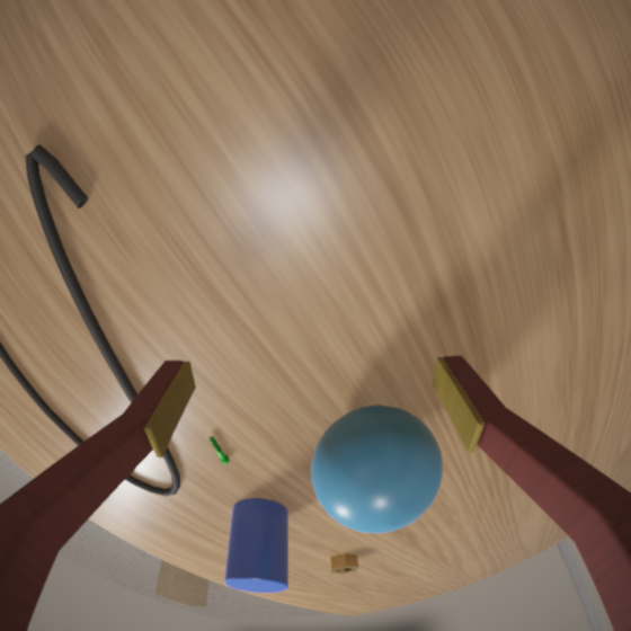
<question>How much up-down offset separates the nut from the TCP's approach line in the tool frame?</question>
<answer>down 24.4 cm</answer>
<question>How much up-down offset separates the ball from the TCP's approach line in the tool frame?</question>
<answer>down 3.0 cm</answer>
<question>How much up-down offset separates the cylinder from the TCP's approach line in the tool frame?</question>
<answer>down 12.5 cm</answer>
<question>How much up-down offset separates the bolt from the TCP's approach line in the tool frame?</question>
<answer>down 6.7 cm</answer>
<question>How much up-down offset separates the spot at pixel (42, 162) from the TCP's approach line in the tool frame?</question>
<answer>up 7.9 cm</answer>
<question>How much up-down offset separates the spot at pixel (94, 274) from the TCP's approach line in the tool frame?</question>
<answer>up 3.2 cm</answer>
<question>Under 7 cm from my fingertips to the spot at pixel (54, 341)?</question>
<answer>no</answer>
<question>How far sideways must you move the gripper to be aligned with the cylinder?</question>
<answer>left 3.3 cm</answer>
